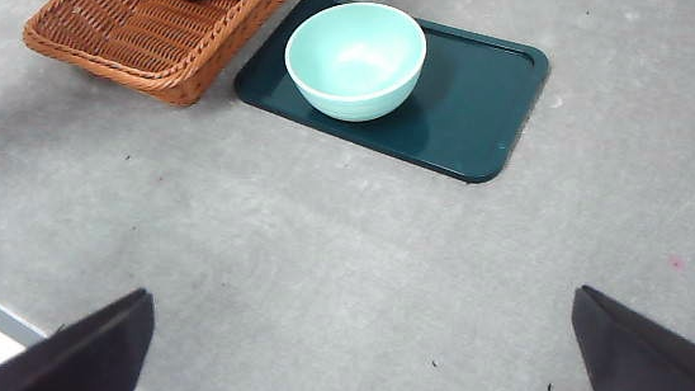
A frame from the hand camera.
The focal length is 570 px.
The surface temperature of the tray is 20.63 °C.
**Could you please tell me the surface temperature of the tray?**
The surface temperature of the tray is 20.63 °C.

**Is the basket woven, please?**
Yes, the basket is woven.

**Does the TCP fall short of the dark tray at (x=473, y=108) after 6 inches along its heading? Return a boolean.**
True

**Do we move right or left to line up with the dark tray at (x=473, y=108)?**
Right

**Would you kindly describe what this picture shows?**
A light mint-green bowl sits on a dark teal tray beside a brown woven basket on a grey surface, with dark gripper fingers at the lower edges.

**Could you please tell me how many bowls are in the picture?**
There is one bowl.

